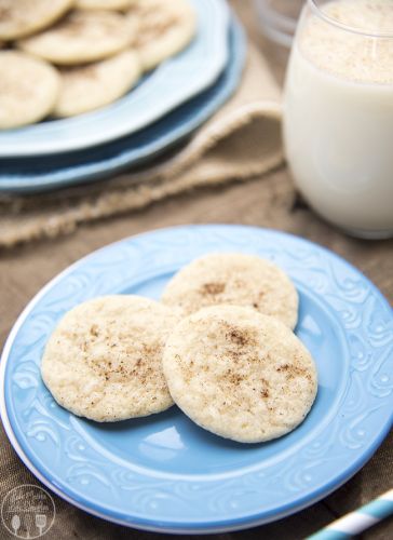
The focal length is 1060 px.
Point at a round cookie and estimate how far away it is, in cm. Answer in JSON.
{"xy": [240, 374], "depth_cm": 48.7}
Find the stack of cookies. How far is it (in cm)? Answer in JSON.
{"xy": [190, 351], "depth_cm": 49.1}
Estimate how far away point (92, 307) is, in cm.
52.6
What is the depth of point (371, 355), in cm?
51.4
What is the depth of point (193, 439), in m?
0.487
